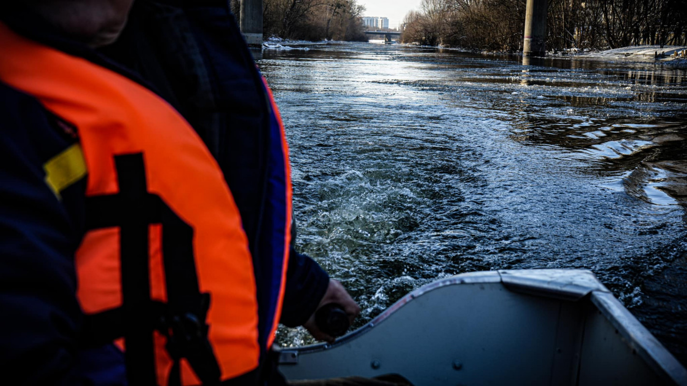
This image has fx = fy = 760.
object width the yellow reflective patch at (65, 169): 54 mm
the yellow reflective patch at (65, 169) distance from viewpoint: 1182 mm
